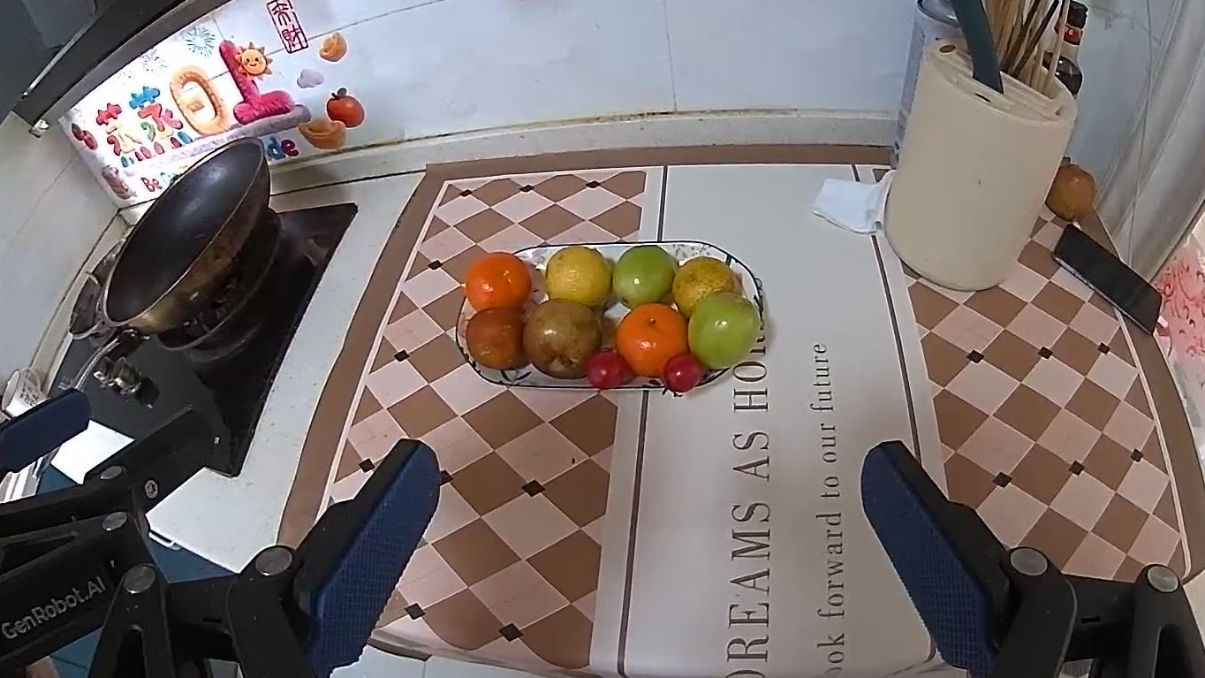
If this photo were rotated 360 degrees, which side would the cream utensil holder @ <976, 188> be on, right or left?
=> right
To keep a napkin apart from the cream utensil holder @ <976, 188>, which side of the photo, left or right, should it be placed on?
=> left
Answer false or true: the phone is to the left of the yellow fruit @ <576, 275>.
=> false
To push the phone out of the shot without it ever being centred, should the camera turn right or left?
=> left
